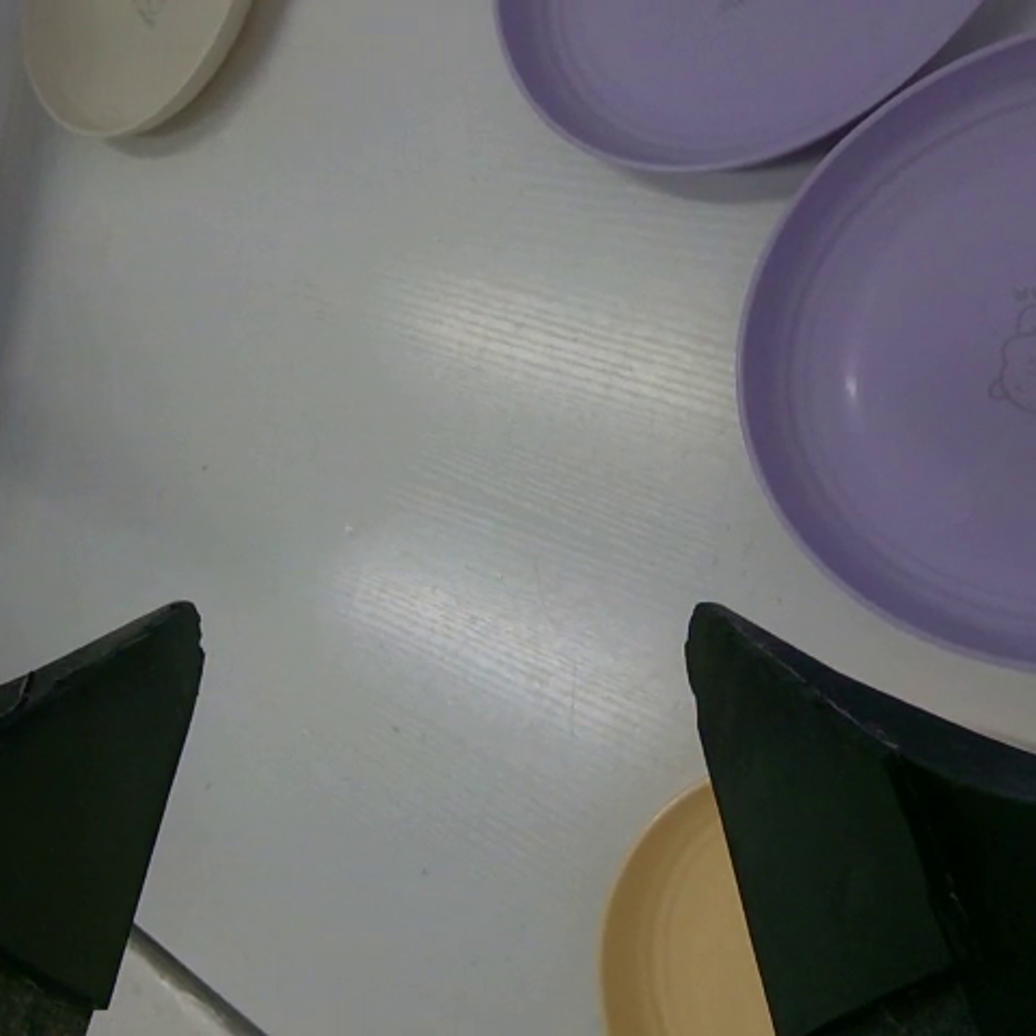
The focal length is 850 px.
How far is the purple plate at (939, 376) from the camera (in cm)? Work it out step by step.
Actual size ≈ 18.6 cm
Edge pixels: (941, 72), (941, 639)
Size in pixels = 639 - 72 = 567 px
Depth = focal length × actual size / size in pixels = 850 × 18.6 / 567 = 27.9 cm
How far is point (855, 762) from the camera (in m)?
0.08
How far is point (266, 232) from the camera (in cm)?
44.9
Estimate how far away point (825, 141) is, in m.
0.31
